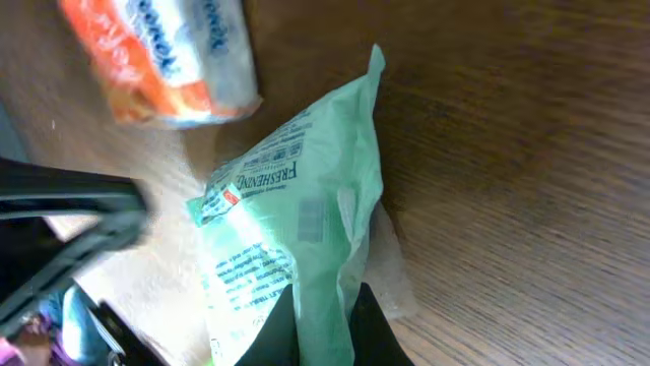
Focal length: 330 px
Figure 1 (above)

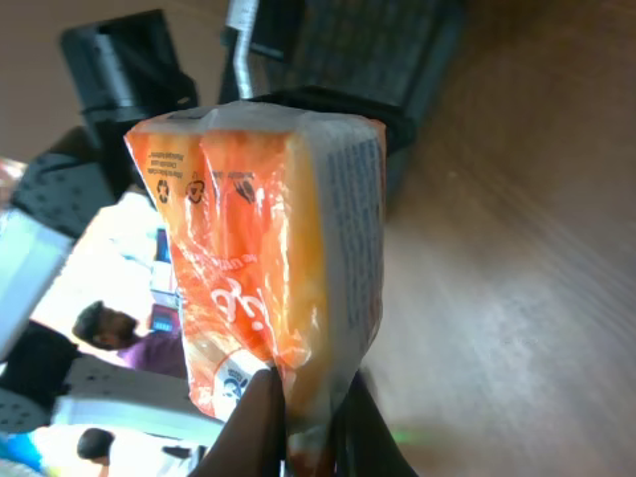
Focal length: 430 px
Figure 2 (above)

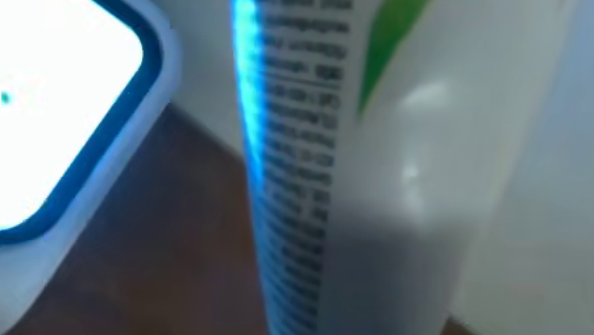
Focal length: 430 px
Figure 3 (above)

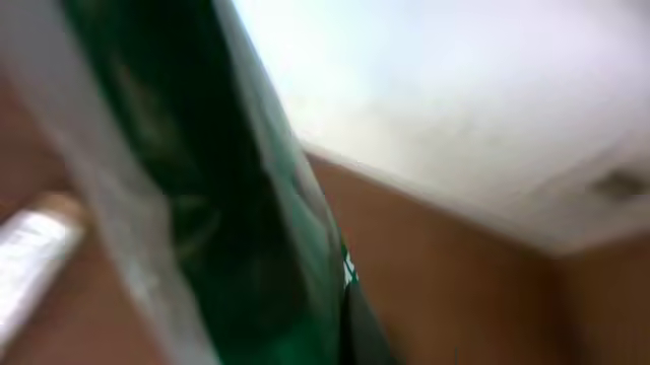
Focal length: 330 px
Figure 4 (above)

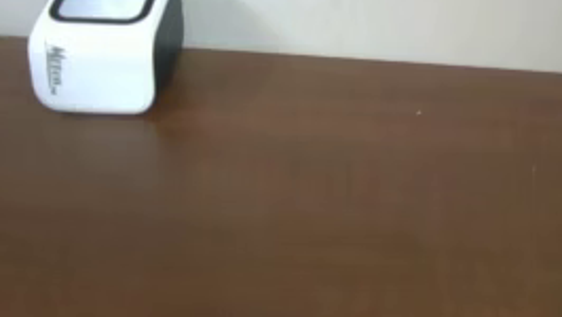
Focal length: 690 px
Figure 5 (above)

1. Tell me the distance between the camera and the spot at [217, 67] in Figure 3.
8.6 in
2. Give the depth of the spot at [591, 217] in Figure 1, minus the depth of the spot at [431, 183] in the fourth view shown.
-20.0 in
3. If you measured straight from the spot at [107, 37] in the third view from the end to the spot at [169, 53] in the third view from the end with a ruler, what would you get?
0.8 in
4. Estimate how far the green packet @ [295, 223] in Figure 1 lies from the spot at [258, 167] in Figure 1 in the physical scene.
0.9 in
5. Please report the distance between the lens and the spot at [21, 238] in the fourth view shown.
12.5 in
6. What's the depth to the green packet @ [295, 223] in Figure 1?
3.2 in
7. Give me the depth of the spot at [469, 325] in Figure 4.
20.8 in
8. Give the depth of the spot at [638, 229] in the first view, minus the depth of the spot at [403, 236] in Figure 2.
-20.0 in
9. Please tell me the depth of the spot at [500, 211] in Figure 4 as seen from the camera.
23.8 in
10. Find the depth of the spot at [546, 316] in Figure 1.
3.4 in
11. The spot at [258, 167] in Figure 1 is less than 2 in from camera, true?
no
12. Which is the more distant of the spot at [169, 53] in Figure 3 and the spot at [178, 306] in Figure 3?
the spot at [178, 306] in Figure 3
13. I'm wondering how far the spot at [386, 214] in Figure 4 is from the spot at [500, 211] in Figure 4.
8.6 in
